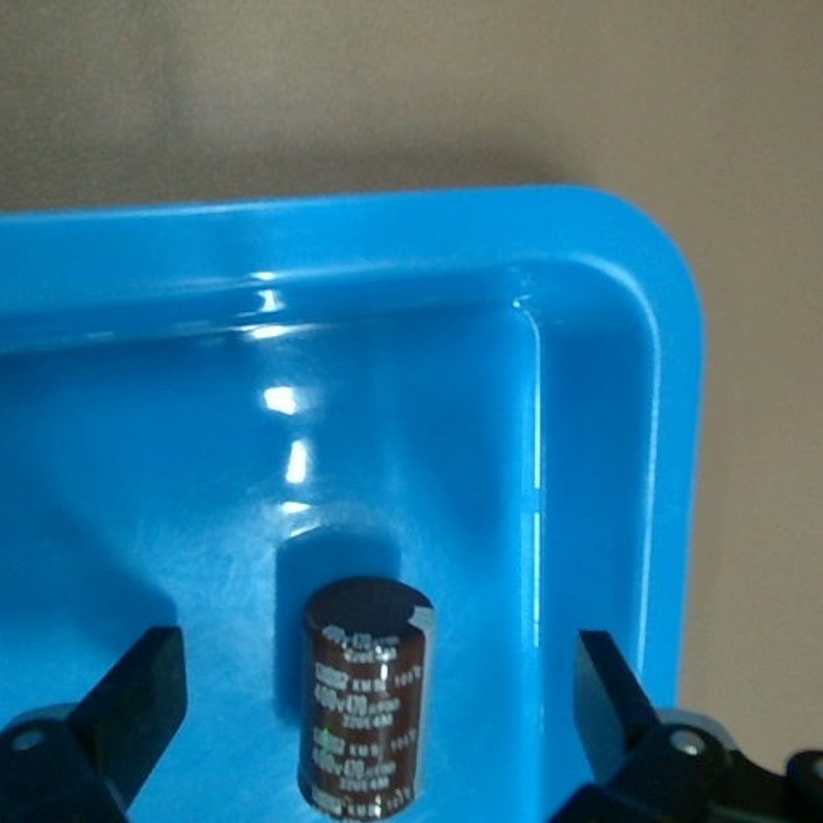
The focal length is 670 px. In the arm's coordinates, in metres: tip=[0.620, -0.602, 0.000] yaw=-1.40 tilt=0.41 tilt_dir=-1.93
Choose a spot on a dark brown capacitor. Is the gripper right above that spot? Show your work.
Dark brown capacitor: pixel (371, 624)
Going straight down, the gripper lands at: (378, 670)
Gap right in the image ≈ -0.005 m
Gap up in the image ≈ 0.024 m
Image right, in the arm's axes = (cos(yaw), sin(yaw)) = (cos(-1.40), sin(-1.40)) = (0.170, -0.985)
Image up, in the arm's axes = (-sin(yaw), cos(yaw)) = (0.985, 0.170)
Move = gap right × image right + gap up × image up = -0.005 × (0.170, -0.985) + 0.024 × (0.985, 0.170) = (0.023, 0.009) m
Goal = tip + move = (0.620, -0.602) + (0.023, 0.009) = (0.643, -0.593) m
Length of the move = √(0.023² + 0.009²) = 0.025 m
Lined up (within 0.02 m)? 0.025 ≥ 0.02, so no
